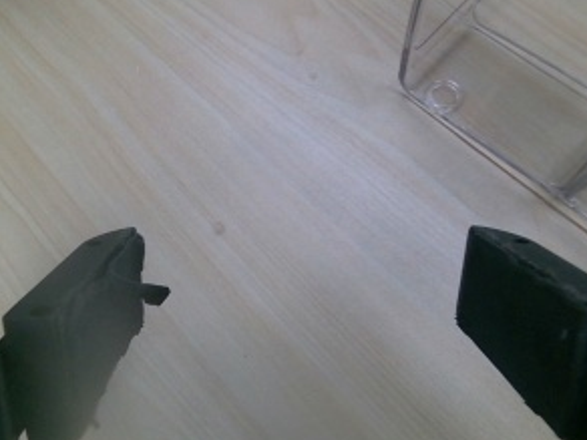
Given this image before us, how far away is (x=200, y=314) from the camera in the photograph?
18.8 centimetres

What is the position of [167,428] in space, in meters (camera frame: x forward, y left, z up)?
(0.178, 0.053, -0.088)

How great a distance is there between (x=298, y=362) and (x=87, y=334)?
0.121 metres

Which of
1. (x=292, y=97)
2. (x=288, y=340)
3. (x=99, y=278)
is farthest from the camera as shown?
(x=292, y=97)

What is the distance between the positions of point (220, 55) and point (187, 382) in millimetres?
157

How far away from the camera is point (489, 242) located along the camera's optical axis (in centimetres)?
8.8

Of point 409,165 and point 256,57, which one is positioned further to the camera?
point 256,57

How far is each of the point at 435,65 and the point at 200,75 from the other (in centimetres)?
11.2

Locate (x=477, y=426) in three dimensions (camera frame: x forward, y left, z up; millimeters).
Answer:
(164, -68, -76)

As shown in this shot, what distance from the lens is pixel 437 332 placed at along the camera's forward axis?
0.174m

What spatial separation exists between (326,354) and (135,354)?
3.30 inches

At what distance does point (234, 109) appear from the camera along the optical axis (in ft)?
0.691

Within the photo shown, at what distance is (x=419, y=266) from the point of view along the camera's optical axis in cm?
18.1

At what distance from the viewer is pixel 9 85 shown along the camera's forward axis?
23.4 cm

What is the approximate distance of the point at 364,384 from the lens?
17.3cm

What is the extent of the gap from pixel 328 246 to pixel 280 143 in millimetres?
53

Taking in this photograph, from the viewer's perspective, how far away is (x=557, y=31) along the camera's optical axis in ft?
0.650

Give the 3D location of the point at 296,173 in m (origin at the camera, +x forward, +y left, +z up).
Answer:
(0.198, -0.001, 0.021)

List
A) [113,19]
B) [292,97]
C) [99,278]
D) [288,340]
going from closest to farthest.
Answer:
[99,278], [288,340], [292,97], [113,19]

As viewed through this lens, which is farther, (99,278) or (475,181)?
(475,181)

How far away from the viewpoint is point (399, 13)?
0.211 m

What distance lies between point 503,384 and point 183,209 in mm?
149

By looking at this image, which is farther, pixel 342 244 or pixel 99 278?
pixel 342 244
